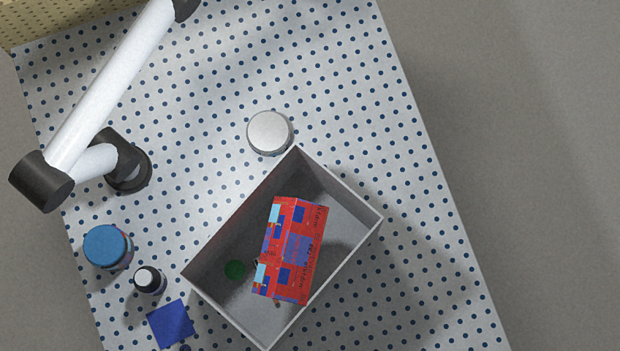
the ball at (235, 270) z-depth: 6.1 ft.
the spot at pixel (586, 213) or the can at (268, 133) farther away: The spot at pixel (586, 213).
the box at (290, 250) z-depth: 5.4 ft.
depth of the bottle at (150, 281): 5.8 ft.
the spot at pixel (205, 257) depth estimate: 5.8 ft.
the spot at pixel (289, 314) depth (from camera): 6.2 ft.
distance from camera to the spot at pixel (118, 138): 5.8 ft.
